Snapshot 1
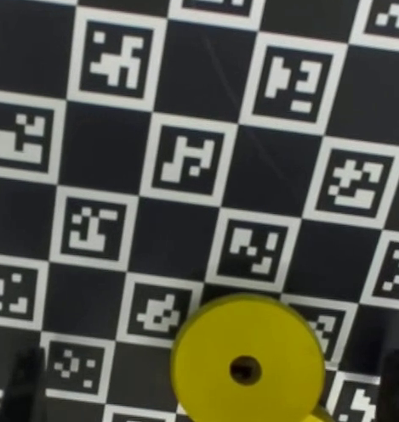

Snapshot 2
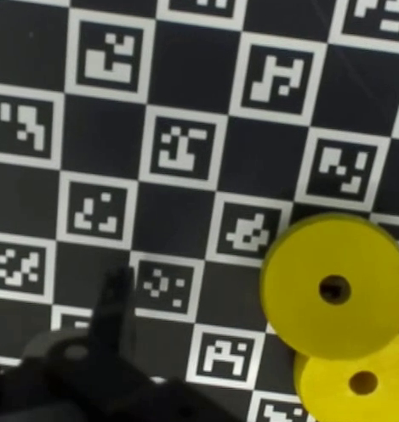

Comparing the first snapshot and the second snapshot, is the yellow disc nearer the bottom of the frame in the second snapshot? No
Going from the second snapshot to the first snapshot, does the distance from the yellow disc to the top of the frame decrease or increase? Increase
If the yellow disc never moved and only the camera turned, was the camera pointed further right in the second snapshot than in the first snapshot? No
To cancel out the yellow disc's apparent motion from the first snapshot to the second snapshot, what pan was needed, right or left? Right
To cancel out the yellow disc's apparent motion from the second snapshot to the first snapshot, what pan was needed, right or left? Left
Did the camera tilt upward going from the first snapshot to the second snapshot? No
